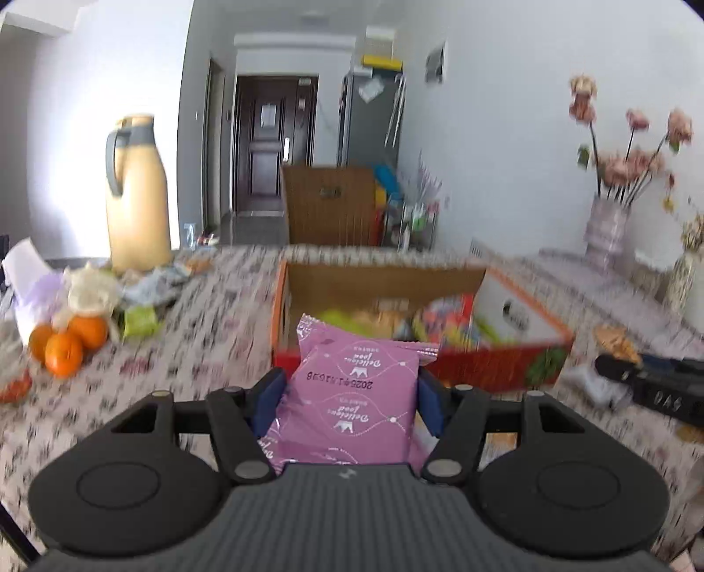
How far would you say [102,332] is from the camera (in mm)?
329

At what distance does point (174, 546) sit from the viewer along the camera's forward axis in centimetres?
3.4

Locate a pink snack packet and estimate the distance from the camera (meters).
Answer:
(352, 396), 0.128 meters

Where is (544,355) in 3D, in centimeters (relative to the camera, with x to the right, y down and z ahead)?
(21.2, 6.7, 30.8)

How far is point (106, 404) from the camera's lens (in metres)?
0.253

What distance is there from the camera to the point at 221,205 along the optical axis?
4042 mm

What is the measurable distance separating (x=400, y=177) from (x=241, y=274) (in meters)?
2.705

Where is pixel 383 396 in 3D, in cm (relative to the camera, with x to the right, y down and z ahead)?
(1.4, 4.1, 12.7)

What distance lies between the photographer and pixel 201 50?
2.276 meters

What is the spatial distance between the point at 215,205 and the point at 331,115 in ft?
6.967

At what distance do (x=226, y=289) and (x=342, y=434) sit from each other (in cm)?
45.6

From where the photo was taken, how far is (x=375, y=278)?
494 mm

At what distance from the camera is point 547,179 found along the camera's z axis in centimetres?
110.5

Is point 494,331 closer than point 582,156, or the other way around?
point 494,331

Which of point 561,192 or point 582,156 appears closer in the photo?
point 582,156

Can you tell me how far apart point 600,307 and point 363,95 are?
9.615 feet

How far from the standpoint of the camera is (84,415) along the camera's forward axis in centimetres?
23.1

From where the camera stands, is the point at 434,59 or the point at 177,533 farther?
the point at 434,59
